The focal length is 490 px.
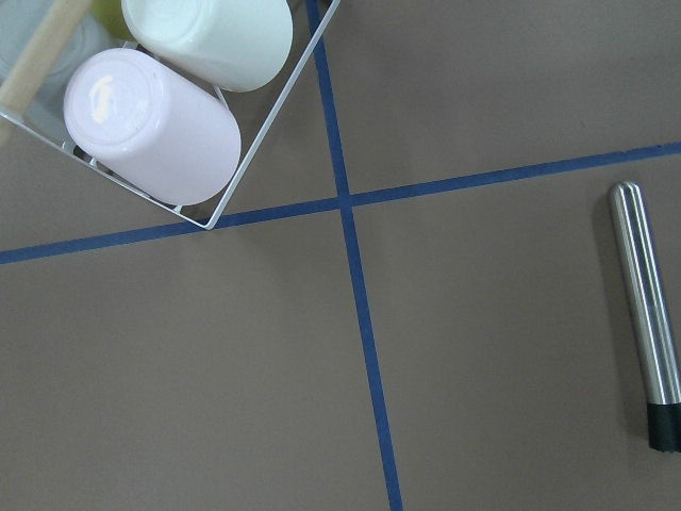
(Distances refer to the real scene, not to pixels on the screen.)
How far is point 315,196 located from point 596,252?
0.23 m

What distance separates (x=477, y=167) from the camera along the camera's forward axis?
16.03 inches

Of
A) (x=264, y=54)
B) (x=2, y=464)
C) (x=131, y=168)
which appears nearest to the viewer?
(x=131, y=168)

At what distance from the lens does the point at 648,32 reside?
415mm

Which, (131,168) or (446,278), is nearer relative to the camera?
(131,168)

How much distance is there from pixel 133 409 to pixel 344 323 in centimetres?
18.0

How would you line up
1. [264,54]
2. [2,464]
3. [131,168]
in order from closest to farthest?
[131,168] → [264,54] → [2,464]

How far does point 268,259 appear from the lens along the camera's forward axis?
0.40m

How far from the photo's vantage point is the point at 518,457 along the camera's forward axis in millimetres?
390

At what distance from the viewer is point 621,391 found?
1.293 feet

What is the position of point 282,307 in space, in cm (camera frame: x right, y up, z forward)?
(-4.7, -3.9, 39.8)

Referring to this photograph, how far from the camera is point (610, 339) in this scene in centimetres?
39.7

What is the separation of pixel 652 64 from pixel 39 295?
0.54m

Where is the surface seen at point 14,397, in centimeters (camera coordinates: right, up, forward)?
(-25.9, -11.0, 39.1)

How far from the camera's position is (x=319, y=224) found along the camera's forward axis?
403 millimetres

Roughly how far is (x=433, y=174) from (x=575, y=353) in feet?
0.60

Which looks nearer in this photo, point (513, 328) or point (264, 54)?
point (264, 54)

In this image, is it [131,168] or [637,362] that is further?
[637,362]

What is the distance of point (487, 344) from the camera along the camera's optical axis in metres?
0.40

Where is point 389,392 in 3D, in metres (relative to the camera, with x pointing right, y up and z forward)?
(0.039, -0.106, 0.393)

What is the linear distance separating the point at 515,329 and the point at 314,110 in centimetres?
24.2

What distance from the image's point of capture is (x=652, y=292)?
1.272 ft

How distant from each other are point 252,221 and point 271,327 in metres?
0.09
